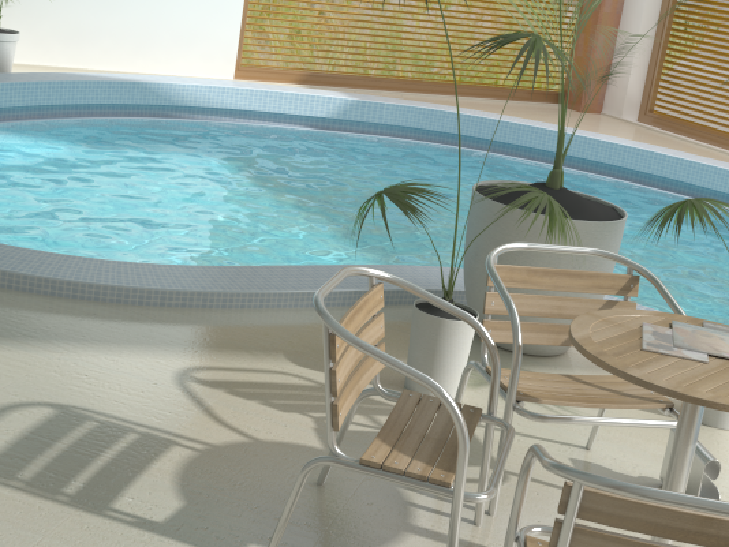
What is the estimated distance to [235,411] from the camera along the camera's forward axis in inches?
165

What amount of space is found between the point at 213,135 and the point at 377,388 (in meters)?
6.91

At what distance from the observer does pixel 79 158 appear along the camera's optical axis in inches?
340

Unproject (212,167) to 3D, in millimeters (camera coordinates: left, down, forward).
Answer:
(1147, -801, 9048)

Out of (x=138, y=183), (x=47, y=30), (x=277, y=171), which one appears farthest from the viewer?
(x=47, y=30)

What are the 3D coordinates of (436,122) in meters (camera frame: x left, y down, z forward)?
(-0.67, -1.43, 11.45)

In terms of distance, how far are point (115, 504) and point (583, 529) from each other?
1485 millimetres

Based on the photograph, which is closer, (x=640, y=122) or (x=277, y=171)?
(x=277, y=171)

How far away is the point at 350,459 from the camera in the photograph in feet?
10.4

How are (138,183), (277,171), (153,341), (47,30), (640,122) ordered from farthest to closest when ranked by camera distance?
1. (640,122)
2. (47,30)
3. (277,171)
4. (138,183)
5. (153,341)

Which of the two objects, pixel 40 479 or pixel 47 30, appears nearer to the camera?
pixel 40 479

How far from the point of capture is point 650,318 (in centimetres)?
352

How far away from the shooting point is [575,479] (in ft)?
7.99

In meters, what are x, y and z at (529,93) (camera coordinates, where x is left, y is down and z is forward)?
(-1.83, -2.01, 13.59)

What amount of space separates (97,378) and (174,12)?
748 centimetres

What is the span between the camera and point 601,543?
2.51 meters

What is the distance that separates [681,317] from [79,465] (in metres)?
1.82

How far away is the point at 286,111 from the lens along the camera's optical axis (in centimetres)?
1110

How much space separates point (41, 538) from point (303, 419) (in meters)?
1.23

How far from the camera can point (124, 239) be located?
22.5 ft

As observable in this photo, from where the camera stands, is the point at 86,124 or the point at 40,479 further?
the point at 86,124

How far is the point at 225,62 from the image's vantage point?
1156 centimetres

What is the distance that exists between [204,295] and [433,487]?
2.26 metres
